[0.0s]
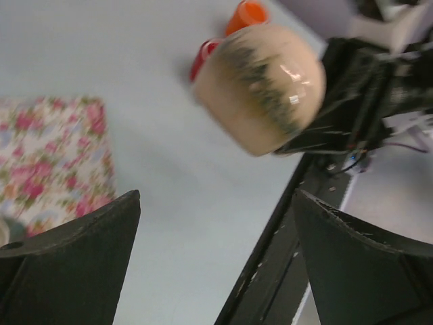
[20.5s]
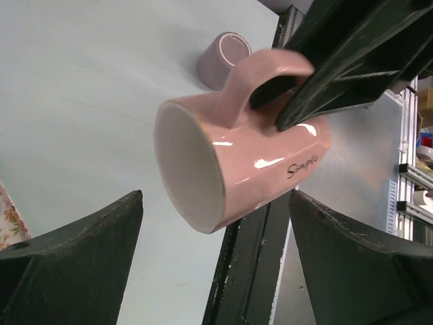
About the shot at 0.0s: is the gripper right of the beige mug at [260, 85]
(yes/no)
no
